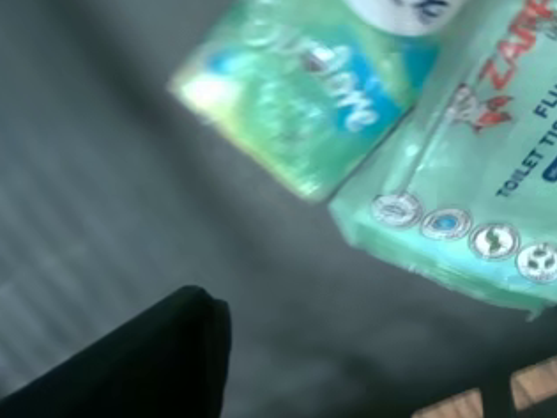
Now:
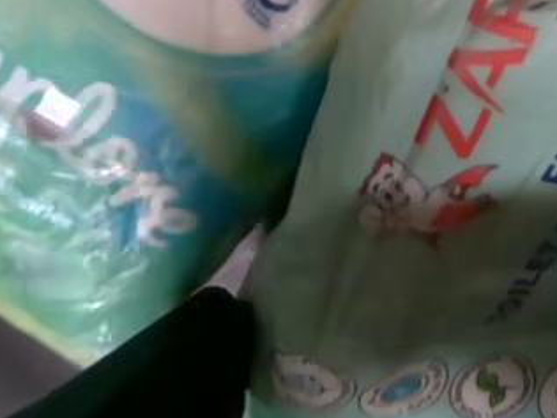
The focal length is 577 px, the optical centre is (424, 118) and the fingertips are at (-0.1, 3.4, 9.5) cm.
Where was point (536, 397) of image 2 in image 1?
[516, 254]
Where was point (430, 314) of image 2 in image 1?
[474, 173]
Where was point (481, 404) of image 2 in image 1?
[485, 248]
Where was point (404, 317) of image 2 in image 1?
[454, 175]
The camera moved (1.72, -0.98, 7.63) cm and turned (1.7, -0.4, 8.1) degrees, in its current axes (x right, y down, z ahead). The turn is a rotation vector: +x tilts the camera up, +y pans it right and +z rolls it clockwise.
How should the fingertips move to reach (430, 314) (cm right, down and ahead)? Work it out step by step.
Match in image 1: (474, 173)
Lens distortion: small
Corrected for the turn = (474, 173) rotated by (-1.7, 0.4, -8.1) degrees = (487, 182)
Shift in y = 182 − 314 = -132 px
Pixels from centre = 182 − 118 = 64 px
Depth = (focal length × move down − pixels from centre × move ahead) ÷ shift = (577 × (-0.98) − 64 × 7.63) ÷ (-132) = (-565.46 − 488.32) ÷ (-132) = -1053.78 ÷ (-132) = 8.0 cm
Right of the camera = (x − centre x) × depth ÷ focal length = (430 − 424) × 8.0 ÷ 577 = 0.1 cm
Down from the camera = (y − centre y) × depth ÷ focal length = (314 − 118) × 8.0 ÷ 577 = 2.7 cm
From the fingertips = (right, down, depth) − fingertips = (0.1, 2.7, 8.0) − (-0.1, 3.4, 9.5) = (0.2, -0.7, -1.5) cm
Between the fingers? maybe
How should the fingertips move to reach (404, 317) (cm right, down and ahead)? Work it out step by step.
Match in image 1: (454, 175)
Lens distortion: small
Corrected for the turn = (454, 175) rotated by (-1.7, 0.4, -8.1) degrees = (467, 187)
Shift in y = 187 − 317 = -130 px
Pixels from centre = 187 − 118 = 69 px
Depth = (focal length × move down − pixels from centre × move ahead) ÷ shift = (577 × (-0.98) − 69 × 7.63) ÷ (-130) = (-565.46 − 526.47) ÷ (-130) = -1091.93 ÷ (-130) = 8.4 cm
Right of the camera = (x − centre x) × depth ÷ focal length = (404 − 424) × 8.4 ÷ 577 = -0.3 cm
Down from the camera = (y − centre y) × depth ÷ focal length = (317 − 118) × 8.4 ÷ 577 = 2.9 cm
From the fingertips = (right, down, depth) − fingertips = (-0.3, 2.9, 8.4) − (-0.1, 3.4, 9.5) = (-0.2, -0.5, -1.1) cm
Between the fingers? yes
